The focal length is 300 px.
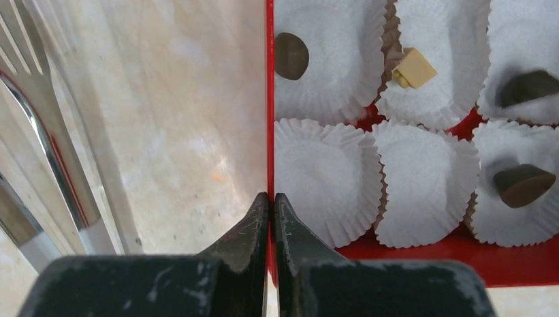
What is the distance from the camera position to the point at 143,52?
17.8cm

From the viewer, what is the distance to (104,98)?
0.600 ft

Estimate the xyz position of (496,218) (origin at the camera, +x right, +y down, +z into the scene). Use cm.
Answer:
(13.4, 3.7, 17.9)

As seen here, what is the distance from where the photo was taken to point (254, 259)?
0.073 metres

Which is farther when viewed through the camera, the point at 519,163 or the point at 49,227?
the point at 49,227

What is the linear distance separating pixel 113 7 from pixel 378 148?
0.176 meters

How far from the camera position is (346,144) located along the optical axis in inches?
6.62

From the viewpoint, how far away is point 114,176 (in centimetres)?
19.5

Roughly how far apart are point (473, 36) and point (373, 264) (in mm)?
186

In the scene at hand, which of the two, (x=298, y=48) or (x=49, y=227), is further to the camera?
(x=49, y=227)

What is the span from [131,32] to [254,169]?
0.367 ft

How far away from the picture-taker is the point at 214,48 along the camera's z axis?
179mm

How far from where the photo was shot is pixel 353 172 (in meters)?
0.170

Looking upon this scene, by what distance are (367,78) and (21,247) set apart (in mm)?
234

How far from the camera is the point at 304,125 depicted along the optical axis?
0.542 feet

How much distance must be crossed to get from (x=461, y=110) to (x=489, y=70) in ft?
0.091

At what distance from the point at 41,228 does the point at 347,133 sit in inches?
8.37

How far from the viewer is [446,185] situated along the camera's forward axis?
174 millimetres

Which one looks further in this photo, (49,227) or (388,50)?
(49,227)

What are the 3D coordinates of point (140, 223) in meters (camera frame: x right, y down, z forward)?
(-0.096, 0.045, 0.203)

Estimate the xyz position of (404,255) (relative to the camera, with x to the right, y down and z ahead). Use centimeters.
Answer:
(7.4, 5.8, 17.3)
